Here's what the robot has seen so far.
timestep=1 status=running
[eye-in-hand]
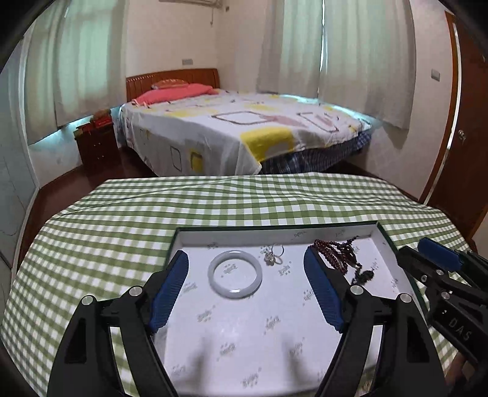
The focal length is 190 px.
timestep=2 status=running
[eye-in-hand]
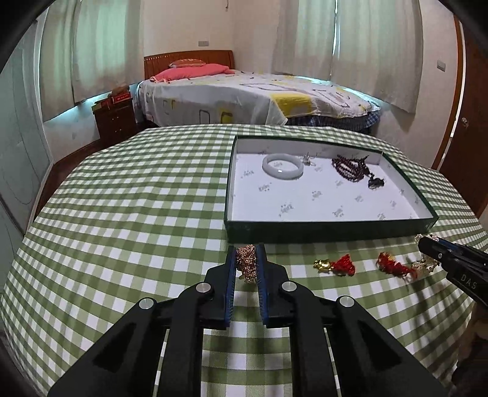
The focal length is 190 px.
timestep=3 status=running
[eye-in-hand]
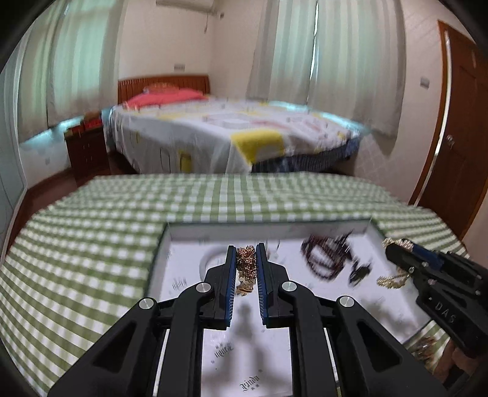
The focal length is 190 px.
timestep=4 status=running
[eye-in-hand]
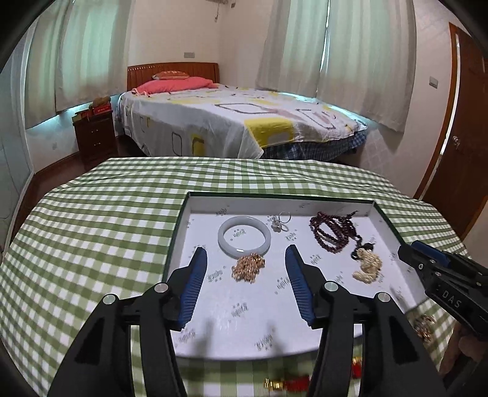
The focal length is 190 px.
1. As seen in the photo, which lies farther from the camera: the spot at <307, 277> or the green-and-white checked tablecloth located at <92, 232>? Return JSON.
{"answer": "green-and-white checked tablecloth located at <92, 232>"}
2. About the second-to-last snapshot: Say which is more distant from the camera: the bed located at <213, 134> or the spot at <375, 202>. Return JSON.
{"answer": "bed located at <213, 134>"}
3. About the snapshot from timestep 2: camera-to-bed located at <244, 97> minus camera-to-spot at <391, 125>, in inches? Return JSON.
{"answer_in": -24.6}
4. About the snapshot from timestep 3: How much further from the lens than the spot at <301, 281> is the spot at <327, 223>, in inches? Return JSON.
{"answer_in": 2.2}
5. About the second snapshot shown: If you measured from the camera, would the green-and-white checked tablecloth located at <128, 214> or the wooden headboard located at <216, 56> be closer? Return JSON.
{"answer": "green-and-white checked tablecloth"}
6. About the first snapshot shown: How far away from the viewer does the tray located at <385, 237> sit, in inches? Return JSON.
{"answer_in": 9.6}
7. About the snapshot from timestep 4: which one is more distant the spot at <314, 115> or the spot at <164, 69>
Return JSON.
{"answer": "spot at <164, 69>"}
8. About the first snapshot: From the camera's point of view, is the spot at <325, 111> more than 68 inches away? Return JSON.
{"answer": false}
